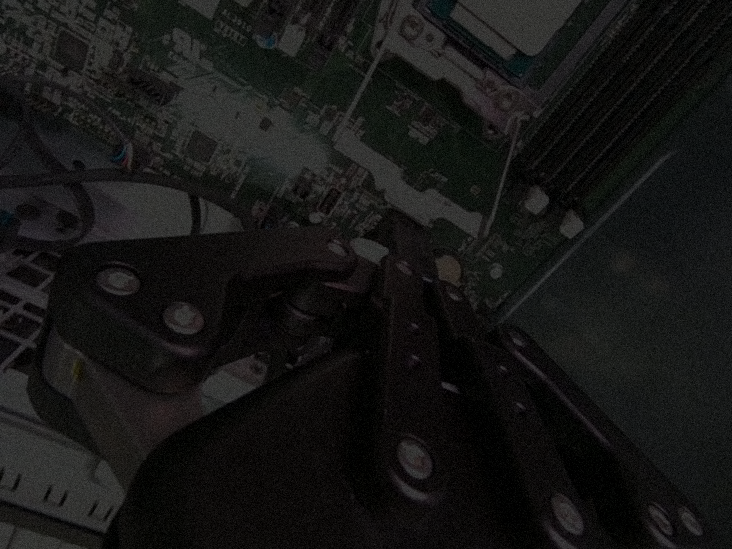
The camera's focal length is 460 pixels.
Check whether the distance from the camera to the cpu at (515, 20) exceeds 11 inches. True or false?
false
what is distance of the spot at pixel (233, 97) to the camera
7.3 inches
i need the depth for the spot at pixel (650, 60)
6.8 inches
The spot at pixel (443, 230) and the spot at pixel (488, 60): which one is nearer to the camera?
the spot at pixel (488, 60)
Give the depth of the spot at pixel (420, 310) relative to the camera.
4.4 inches
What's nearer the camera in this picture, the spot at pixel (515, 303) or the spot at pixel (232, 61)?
the spot at pixel (232, 61)
